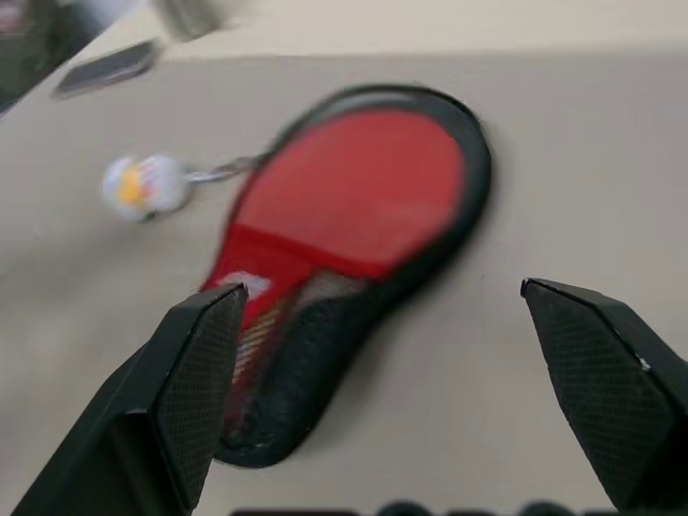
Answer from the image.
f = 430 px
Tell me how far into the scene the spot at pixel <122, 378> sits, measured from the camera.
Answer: 2.5in
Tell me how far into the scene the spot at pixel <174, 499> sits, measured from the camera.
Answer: 2.6in
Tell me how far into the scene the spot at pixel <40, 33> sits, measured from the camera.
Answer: 35.9in
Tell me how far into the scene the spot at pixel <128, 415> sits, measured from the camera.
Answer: 2.3in
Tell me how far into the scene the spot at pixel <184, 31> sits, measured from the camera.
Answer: 24.1in
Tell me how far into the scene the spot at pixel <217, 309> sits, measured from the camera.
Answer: 3.4in
